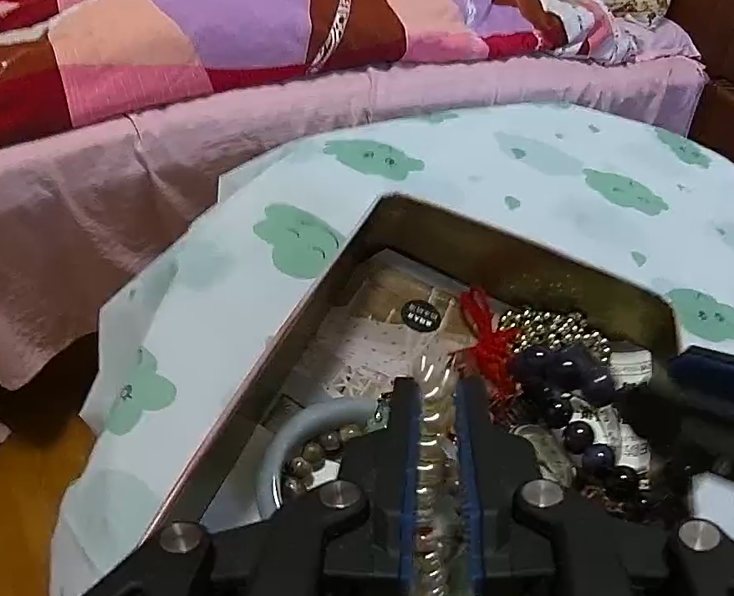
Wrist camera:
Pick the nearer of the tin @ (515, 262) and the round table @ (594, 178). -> The nearer one is the tin.
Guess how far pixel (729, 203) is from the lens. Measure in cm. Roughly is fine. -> 35 centimetres or so.
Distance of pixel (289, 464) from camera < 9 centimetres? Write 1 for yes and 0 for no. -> 0
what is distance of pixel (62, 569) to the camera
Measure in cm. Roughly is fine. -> It's roughly 14 centimetres from the lens.
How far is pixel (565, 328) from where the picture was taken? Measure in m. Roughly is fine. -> 0.23 metres, roughly.
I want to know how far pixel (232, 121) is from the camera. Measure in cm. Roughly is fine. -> Looks like 66 centimetres.
